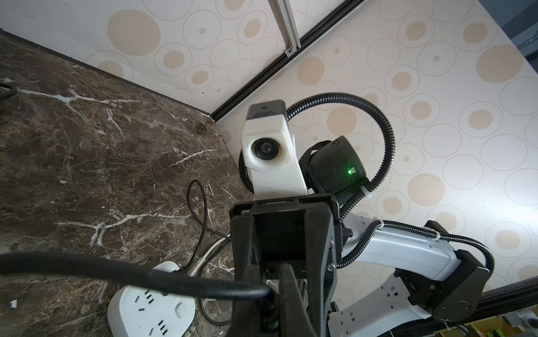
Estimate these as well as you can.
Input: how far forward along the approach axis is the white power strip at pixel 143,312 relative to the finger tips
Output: 7.3 cm.
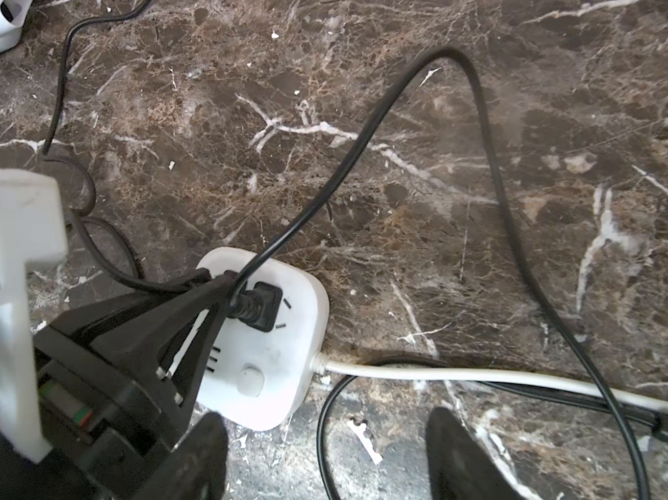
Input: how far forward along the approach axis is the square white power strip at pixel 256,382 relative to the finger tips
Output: 9.3 cm.
